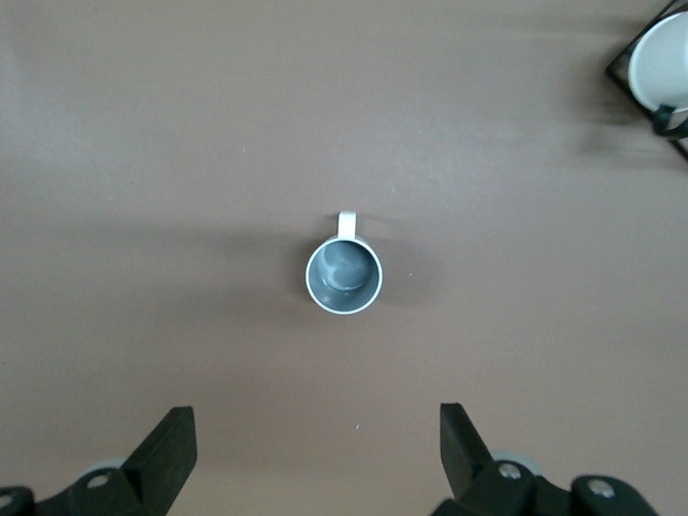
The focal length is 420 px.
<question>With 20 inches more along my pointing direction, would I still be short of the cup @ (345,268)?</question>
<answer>No.</answer>
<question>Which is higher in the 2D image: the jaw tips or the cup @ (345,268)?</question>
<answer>The cup @ (345,268).</answer>
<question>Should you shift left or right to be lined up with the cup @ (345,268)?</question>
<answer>Right.</answer>
